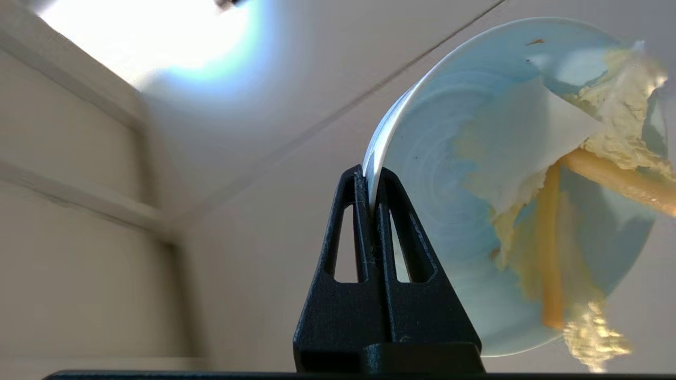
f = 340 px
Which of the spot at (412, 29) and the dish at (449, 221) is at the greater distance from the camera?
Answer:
The spot at (412, 29)
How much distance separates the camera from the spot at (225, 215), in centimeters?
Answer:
Around 40.8 cm
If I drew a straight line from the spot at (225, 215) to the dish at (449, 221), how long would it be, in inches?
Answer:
Around 11.8 in
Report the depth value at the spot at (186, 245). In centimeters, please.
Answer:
Around 41.5 cm
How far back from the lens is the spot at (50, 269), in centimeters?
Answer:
Around 32.9 cm
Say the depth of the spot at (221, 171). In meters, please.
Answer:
Around 0.445 m
